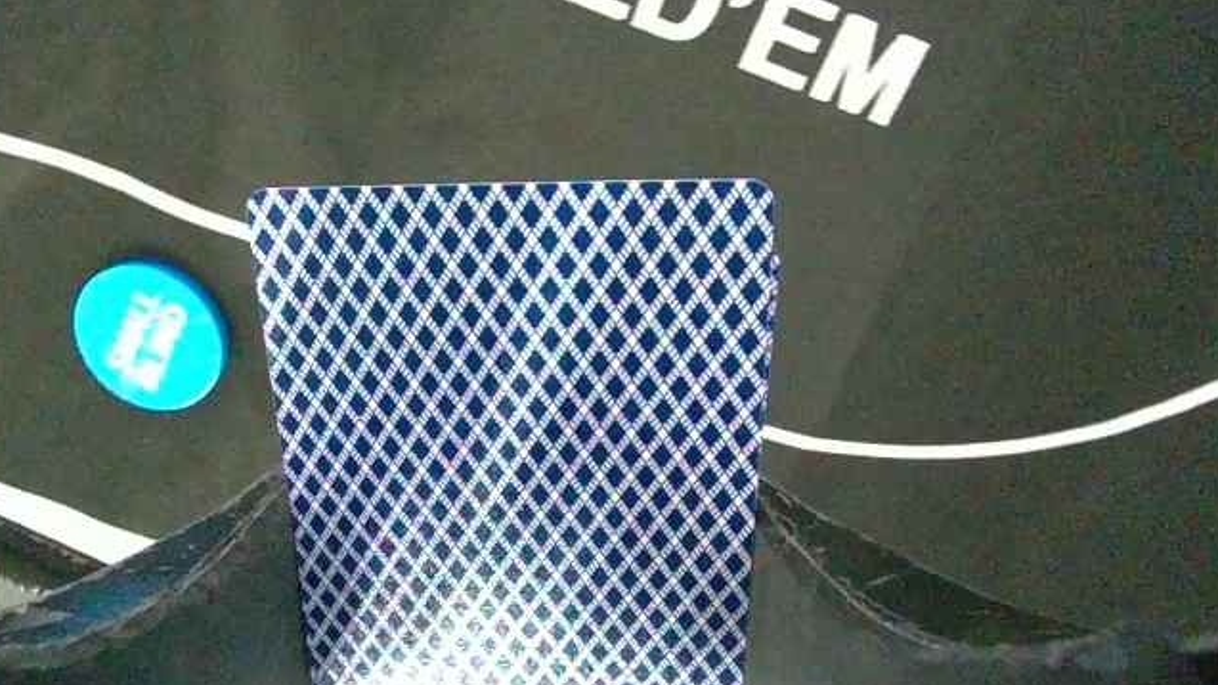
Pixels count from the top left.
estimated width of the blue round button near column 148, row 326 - 50 millimeters
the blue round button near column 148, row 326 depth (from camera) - 262 millimeters
